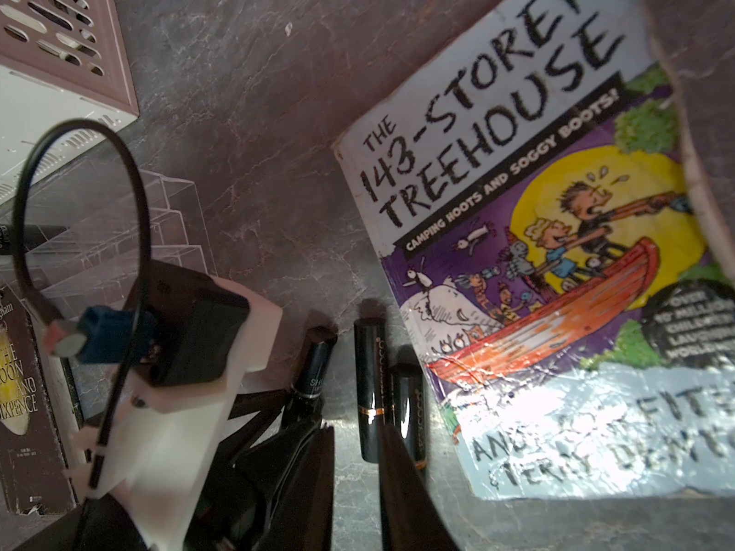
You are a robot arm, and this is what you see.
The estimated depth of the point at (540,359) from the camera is 0.145 meters.
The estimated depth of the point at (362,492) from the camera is 0.211 meters.
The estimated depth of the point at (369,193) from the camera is 0.168 meters.
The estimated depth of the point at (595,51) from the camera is 0.117 meters.
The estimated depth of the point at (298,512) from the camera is 0.064 meters.
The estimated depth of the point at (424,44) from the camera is 0.171 meters.
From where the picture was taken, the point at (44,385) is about 0.283 meters away.
